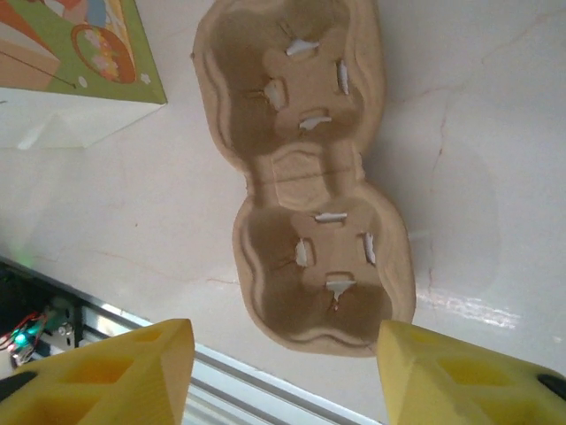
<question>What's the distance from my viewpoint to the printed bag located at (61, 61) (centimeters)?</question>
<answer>about 20.4 cm</answer>
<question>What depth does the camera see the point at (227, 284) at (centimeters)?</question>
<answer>about 28.2 cm</answer>
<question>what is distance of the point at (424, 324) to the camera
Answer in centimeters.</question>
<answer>about 22.0 cm</answer>
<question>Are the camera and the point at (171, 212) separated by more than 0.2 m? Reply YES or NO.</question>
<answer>YES</answer>
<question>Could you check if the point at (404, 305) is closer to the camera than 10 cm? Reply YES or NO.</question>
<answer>NO</answer>
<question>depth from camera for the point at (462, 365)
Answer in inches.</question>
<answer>about 2.8 in</answer>
